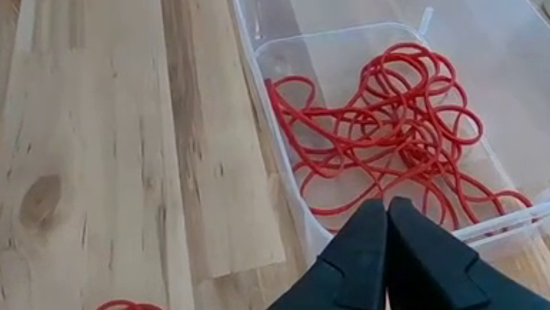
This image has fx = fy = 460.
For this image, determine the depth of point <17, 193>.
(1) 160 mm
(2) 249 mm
2
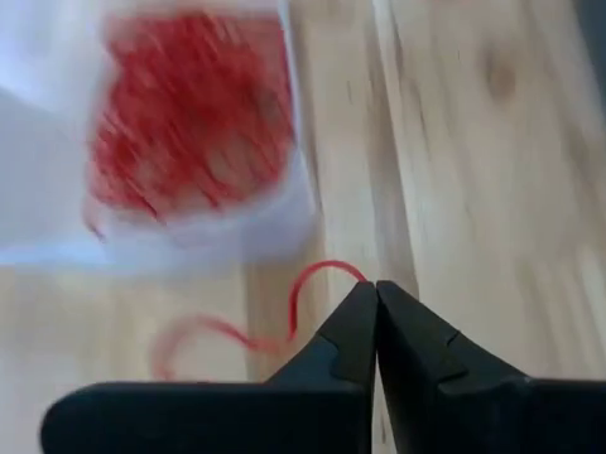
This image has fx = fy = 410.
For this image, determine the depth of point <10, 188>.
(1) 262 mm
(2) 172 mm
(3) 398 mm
1
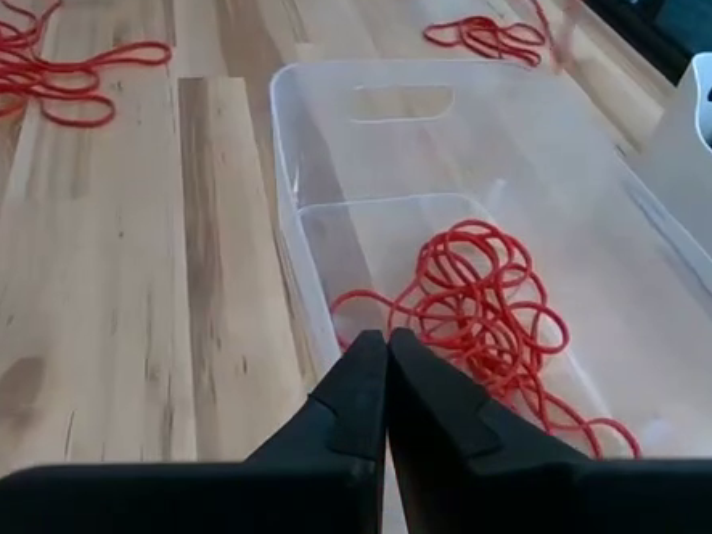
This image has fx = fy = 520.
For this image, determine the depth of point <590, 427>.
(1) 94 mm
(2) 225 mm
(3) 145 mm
2
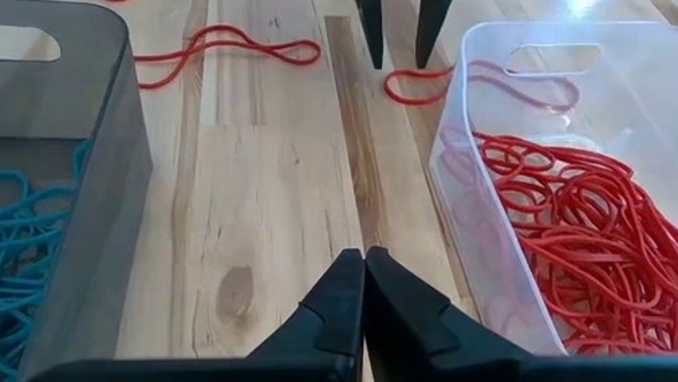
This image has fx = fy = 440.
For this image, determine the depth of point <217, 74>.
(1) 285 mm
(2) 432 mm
1
